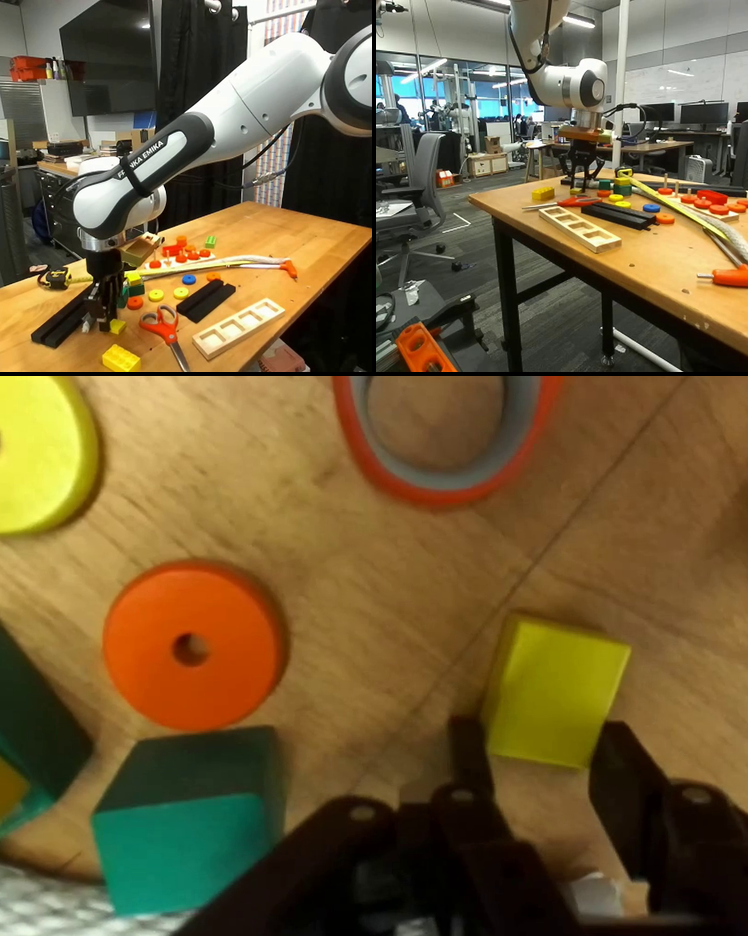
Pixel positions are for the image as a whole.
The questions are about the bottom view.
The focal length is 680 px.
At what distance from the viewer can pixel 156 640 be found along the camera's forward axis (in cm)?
14.6

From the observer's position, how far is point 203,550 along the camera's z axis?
0.500ft

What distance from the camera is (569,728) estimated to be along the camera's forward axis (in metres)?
0.16

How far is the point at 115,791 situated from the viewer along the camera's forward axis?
13.9cm

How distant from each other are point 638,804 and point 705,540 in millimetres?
70

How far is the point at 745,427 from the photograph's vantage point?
15.4 cm

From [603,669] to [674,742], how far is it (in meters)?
0.04

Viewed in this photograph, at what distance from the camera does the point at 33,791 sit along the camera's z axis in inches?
5.33

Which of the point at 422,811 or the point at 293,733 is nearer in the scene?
the point at 422,811

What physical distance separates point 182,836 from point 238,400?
0.09 metres

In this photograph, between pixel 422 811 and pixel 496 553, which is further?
pixel 496 553

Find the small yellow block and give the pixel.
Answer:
[558,693]

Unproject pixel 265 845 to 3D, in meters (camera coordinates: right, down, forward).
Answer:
(-0.021, 0.038, 0.136)

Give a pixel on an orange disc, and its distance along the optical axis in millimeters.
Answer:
(191, 651), 154 millimeters

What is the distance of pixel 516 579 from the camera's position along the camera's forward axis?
0.525ft

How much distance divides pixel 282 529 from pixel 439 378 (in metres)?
0.05

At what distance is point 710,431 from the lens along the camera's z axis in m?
0.15

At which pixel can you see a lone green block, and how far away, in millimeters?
[182,851], 134 millimeters

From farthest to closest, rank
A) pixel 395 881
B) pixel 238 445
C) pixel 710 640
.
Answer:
pixel 710 640, pixel 238 445, pixel 395 881

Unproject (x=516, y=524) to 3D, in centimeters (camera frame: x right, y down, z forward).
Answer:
(3.3, -3.0, 15.6)
